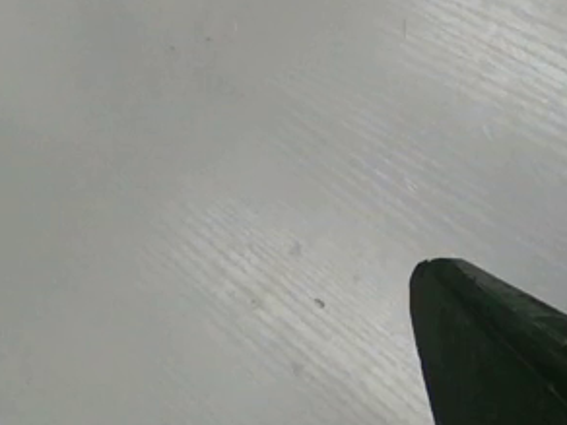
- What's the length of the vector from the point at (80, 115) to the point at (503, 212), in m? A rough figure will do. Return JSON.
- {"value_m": 0.19}
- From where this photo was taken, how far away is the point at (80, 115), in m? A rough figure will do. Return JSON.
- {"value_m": 0.37}
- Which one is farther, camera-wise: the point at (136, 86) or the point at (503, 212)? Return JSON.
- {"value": "point at (136, 86)"}
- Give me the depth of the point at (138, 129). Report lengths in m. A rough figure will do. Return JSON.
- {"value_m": 0.36}
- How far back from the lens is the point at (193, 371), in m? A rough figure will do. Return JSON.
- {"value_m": 0.35}
